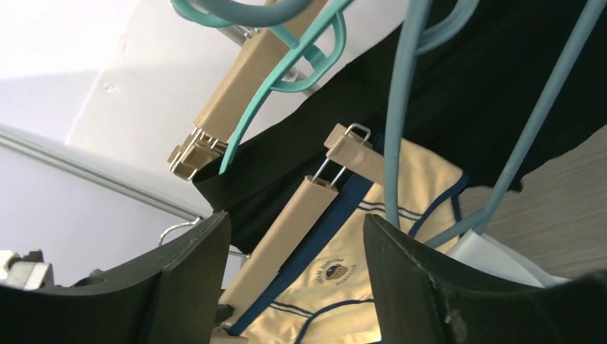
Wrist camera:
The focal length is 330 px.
camera-to-spot at (218, 272) distance (centimeters) = 13
greater camera distance (the spot at (127, 15), the spot at (375, 260)) = spot at (127, 15)
distance camera to the spot at (135, 104) (centimeters) = 74
more remote of the spot at (268, 335) and the spot at (91, 239) = spot at (91, 239)
distance from camera to the spot at (84, 206) (centimeters) = 90
